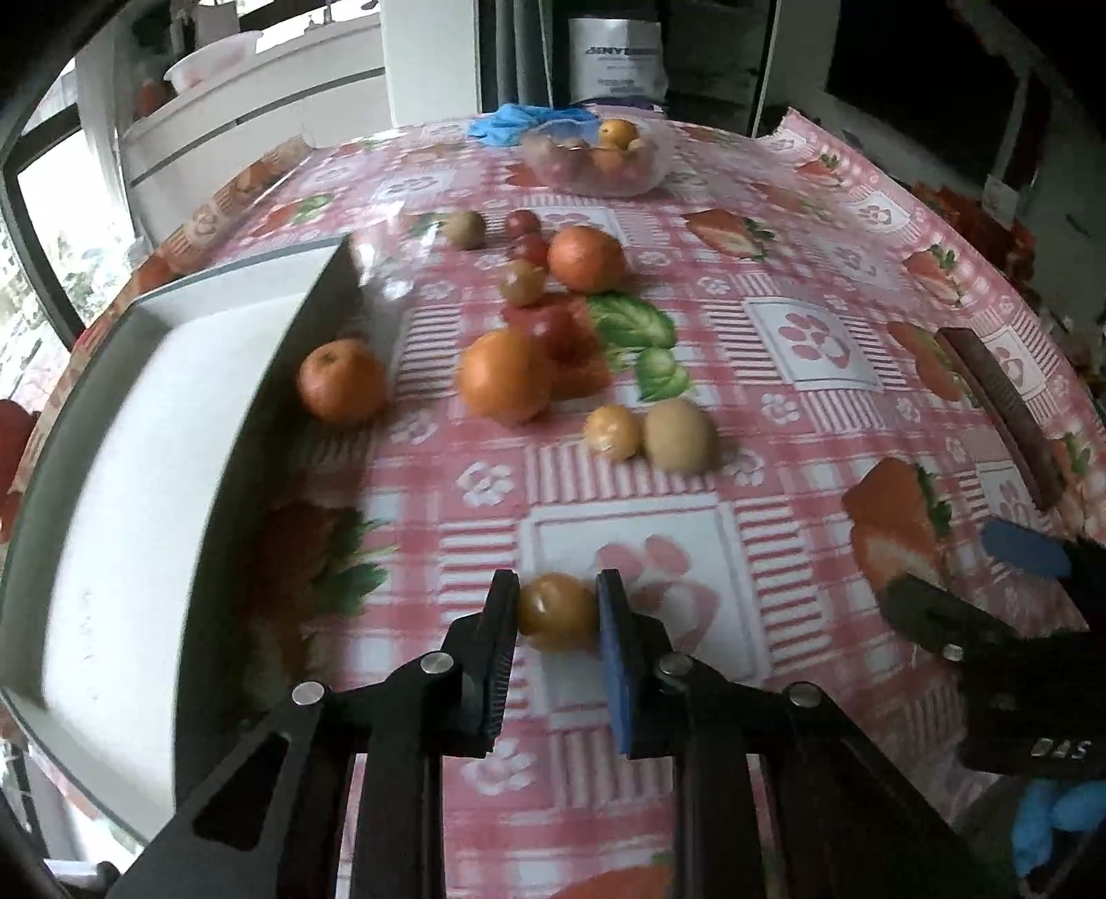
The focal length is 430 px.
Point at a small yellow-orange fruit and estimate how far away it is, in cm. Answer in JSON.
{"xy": [558, 610], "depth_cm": 11.0}
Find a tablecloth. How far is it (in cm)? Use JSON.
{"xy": [795, 429], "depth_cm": 16.7}
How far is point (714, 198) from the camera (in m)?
0.305
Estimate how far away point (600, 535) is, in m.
0.141
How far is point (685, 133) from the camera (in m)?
0.451
